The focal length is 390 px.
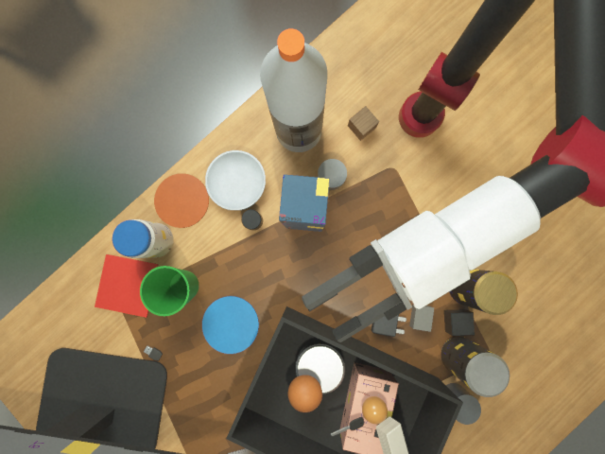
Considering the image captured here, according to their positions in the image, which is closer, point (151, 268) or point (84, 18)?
point (151, 268)

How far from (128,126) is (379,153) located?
1238 mm

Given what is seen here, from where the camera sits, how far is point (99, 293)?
72.8 centimetres

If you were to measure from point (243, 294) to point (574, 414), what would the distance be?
2.063ft

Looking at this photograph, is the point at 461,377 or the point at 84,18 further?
the point at 84,18

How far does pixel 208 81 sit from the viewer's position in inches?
63.10

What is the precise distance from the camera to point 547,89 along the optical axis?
741 mm

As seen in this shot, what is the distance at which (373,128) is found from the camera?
2.368 ft

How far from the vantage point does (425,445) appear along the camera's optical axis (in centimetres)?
62.9

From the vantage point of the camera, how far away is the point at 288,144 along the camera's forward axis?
2.290 feet

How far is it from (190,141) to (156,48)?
1.355 feet

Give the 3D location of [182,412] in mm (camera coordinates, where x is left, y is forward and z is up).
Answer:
(217, 716, -337)

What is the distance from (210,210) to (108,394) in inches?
14.88

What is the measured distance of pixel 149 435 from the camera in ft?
2.311

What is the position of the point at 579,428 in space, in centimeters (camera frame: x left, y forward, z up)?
(-104.3, 149.0, -76.1)

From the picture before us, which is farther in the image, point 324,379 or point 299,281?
point 299,281

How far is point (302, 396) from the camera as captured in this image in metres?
0.622
